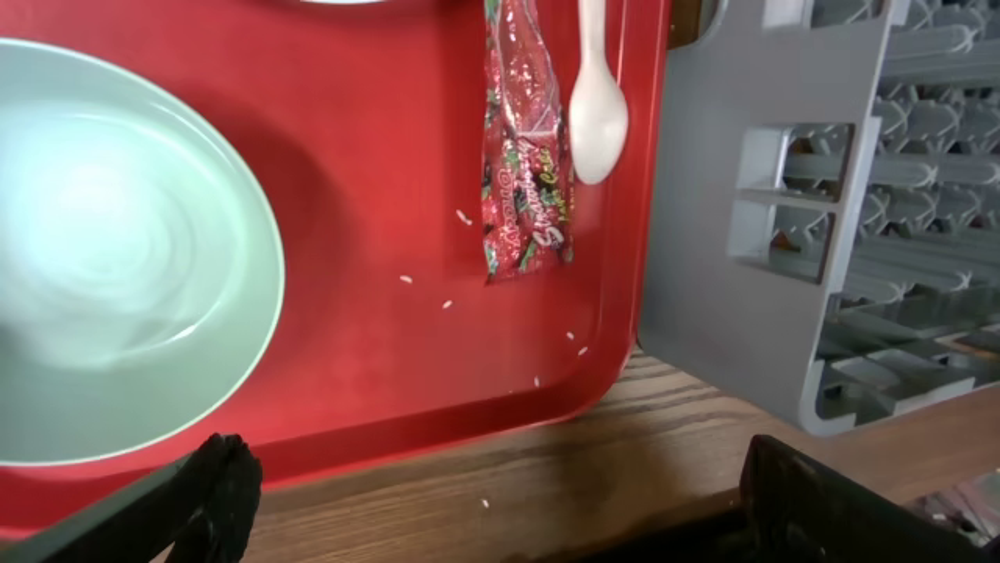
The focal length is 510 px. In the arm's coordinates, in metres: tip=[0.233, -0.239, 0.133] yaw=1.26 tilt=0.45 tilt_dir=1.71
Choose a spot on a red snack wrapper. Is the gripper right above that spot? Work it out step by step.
Red snack wrapper: at (525, 143)
Going straight down, the gripper lands at: (369, 280)
Error right in the picture ≈ 0.069 m
Error up in the picture ≈ 0.058 m
Picture right, in the arm's axes = (cos(yaw), sin(yaw)) = (cos(1.26), sin(1.26)) = (0.306, 0.952)
Picture up, in the arm's axes = (-sin(yaw), cos(yaw)) = (-0.952, 0.306)
Move = error right * picture right + error up * picture up = 0.069 * (0.306, 0.952) + 0.058 * (-0.952, 0.306) = (-0.034, 0.083) m
Goal = tip + move = (0.233, -0.239) + (-0.034, 0.083) = (0.199, -0.156) m
Distance to move = sqrt((-0.034)^2 + 0.083^2) = 0.090 m
Lined up (within 0.02 m)? 0.090 >= 0.02, so no
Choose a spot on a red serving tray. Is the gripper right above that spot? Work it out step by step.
Red serving tray: at (338, 88)
Going straight down, the gripper lands at: (369, 280)
Error right in the picture ≈ -0.007 m
Error up in the picture ≈ 0.079 m
Picture right, in the arm's axes = (cos(yaw), sin(yaw)) = (cos(1.26), sin(1.26)) = (0.306, 0.952)
Picture up, in the arm's axes = (-sin(yaw), cos(yaw)) = (-0.952, 0.306)
Move = error right * picture right + error up * picture up = -0.007 * (0.306, 0.952) + 0.079 * (-0.952, 0.306) = (-0.077, 0.018) m
Goal = tip + move = (0.233, -0.239) + (-0.077, 0.018) = (0.156, -0.221) m
Distance to move = sqrt((-0.077)^2 + 0.018^2) = 0.079 m
Lined up (within 0.02 m)? 0.079 >= 0.02, so no
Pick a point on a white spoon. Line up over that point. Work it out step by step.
White spoon: at (599, 110)
Going straight down, the gripper lands at: (369, 280)
Error right in the picture ≈ 0.107 m
Error up in the picture ≈ 0.073 m
Picture right, in the arm's axes = (cos(yaw), sin(yaw)) = (cos(1.26), sin(1.26)) = (0.306, 0.952)
Picture up, in the arm's axes = (-sin(yaw), cos(yaw)) = (-0.952, 0.306)
Move = error right * picture right + error up * picture up = 0.107 * (0.306, 0.952) + 0.073 * (-0.952, 0.306) = (-0.037, 0.124) m
Goal = tip + move = (0.233, -0.239) + (-0.037, 0.124) = (0.196, -0.115) m
Distance to move = sqrt((-0.037)^2 + 0.124^2) = 0.129 m
Lined up before the move (within 0.02 m)? 0.129 >= 0.02, so no
